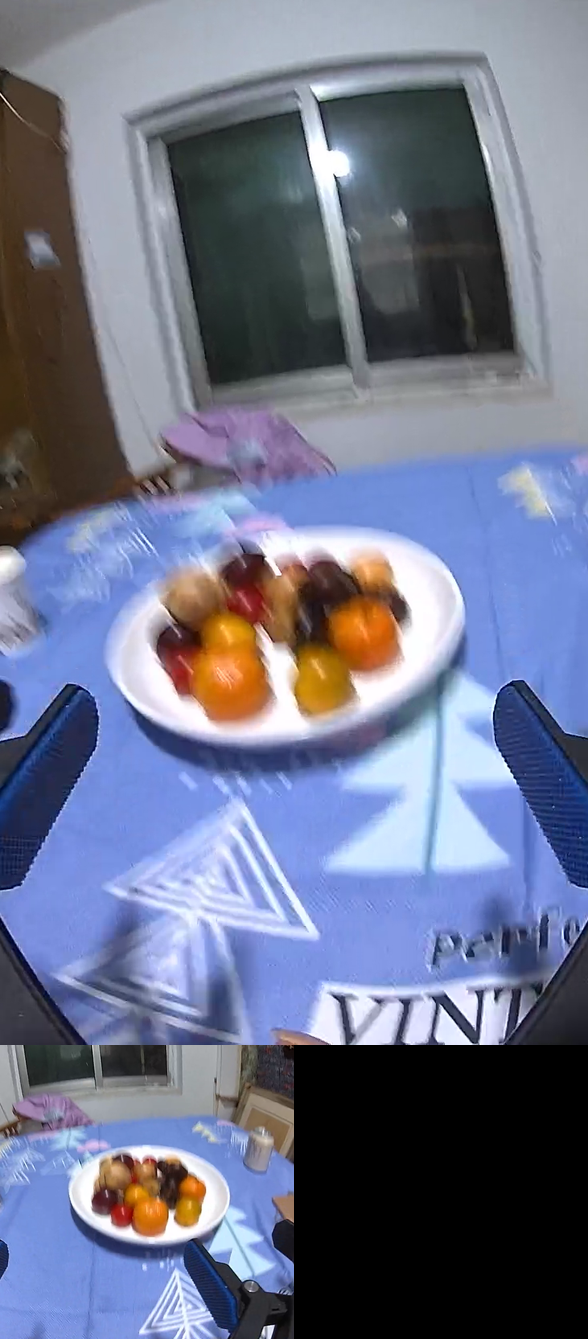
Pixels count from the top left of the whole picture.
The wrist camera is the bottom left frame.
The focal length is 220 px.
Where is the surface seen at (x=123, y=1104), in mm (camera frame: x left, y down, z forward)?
(145, -608, 1398)

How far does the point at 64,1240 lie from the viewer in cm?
27.9

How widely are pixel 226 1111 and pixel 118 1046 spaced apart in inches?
37.89

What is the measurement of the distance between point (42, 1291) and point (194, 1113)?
5.255 feet

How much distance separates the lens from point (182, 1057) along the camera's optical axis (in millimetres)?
1292

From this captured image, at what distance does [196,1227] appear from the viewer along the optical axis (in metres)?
0.301

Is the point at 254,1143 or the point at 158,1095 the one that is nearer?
the point at 254,1143

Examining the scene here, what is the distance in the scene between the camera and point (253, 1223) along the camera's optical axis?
0.324 metres

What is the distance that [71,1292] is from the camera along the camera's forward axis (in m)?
0.215

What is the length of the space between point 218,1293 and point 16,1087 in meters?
1.570

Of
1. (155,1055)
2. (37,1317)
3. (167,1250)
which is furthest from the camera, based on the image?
(155,1055)

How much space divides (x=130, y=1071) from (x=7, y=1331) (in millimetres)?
1608

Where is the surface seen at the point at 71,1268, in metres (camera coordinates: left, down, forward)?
(0.090, 0.096, 0.243)

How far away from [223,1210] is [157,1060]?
58.21 inches

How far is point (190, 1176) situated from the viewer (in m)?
0.343

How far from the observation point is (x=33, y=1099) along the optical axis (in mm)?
999

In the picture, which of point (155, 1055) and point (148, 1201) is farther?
point (155, 1055)

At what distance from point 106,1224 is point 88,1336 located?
15.5 cm

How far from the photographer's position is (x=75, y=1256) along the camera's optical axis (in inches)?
10.18

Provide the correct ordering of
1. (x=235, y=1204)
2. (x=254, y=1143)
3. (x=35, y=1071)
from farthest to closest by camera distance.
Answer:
(x=35, y=1071)
(x=254, y=1143)
(x=235, y=1204)

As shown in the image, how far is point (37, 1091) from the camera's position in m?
1.280

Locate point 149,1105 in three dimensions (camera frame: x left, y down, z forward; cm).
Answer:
(-4.0, -60.9, 144.5)

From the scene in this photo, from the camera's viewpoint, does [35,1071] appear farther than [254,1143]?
Yes
